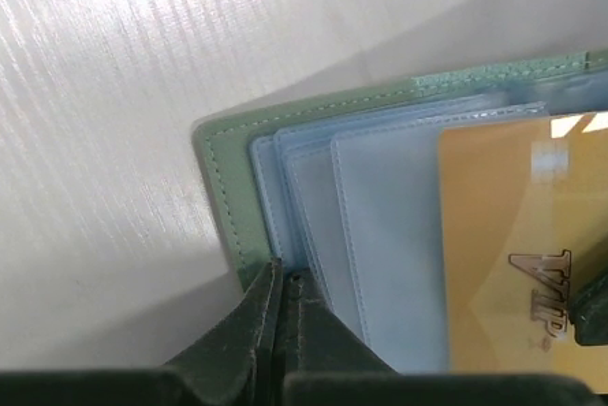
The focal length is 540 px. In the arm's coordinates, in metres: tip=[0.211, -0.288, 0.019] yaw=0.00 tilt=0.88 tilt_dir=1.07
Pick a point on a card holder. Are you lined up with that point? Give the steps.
Card holder: pixel (384, 164)
Spot straight below the gripper: (282, 275)
Offset right in the image ~ 0.015 m
Offset up in the image ~ 0.033 m
Image right, in the arm's axes = (cos(yaw), sin(yaw)) = (cos(0.00), sin(0.00)) = (1.000, 0.000)
Image up, in the arm's axes = (-sin(yaw), cos(yaw)) = (0.000, 1.000)
Move = offset right * image right + offset up * image up = 0.015 * (1.000, 0.000) + 0.033 * (0.000, 1.000) = (0.015, 0.033) m
New position = tip + move = (0.211, -0.288) + (0.015, 0.033) = (0.226, -0.255) m
Distance to move = sqrt(0.015**2 + 0.033**2) = 0.036 m
Lined up (within 0.02 m)? 0.036 >= 0.02, so no
